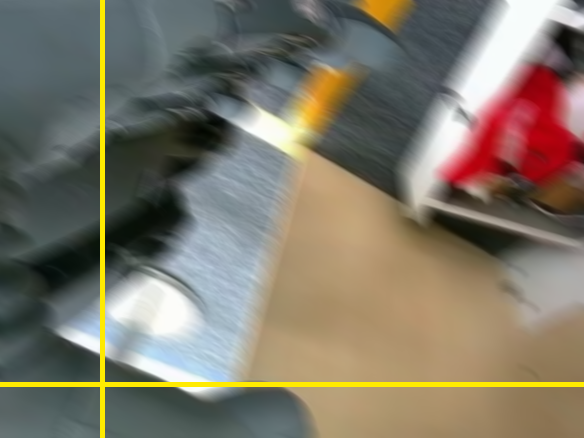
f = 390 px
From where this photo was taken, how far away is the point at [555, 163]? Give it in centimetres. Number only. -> 61.4
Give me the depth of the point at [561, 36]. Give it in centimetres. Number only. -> 55.4
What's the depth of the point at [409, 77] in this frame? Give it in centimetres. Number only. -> 70.0
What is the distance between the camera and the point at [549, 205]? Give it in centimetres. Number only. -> 77.4
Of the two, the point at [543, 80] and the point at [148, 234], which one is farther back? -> point at [543, 80]
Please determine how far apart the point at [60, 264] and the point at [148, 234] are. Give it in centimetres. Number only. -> 9.7
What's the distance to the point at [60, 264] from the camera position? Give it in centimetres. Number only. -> 37.1
